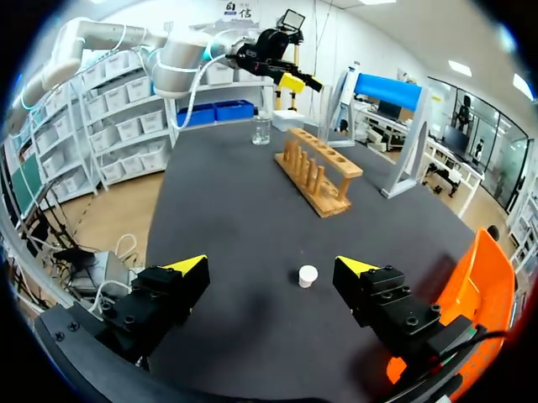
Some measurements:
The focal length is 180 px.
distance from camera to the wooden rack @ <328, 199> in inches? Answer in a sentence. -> Looking through the camera, the wooden rack @ <328, 199> is about 12.4 inches away.
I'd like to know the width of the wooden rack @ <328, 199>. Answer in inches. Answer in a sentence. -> Side to side, the width of the wooden rack @ <328, 199> is about 4.1 inches.
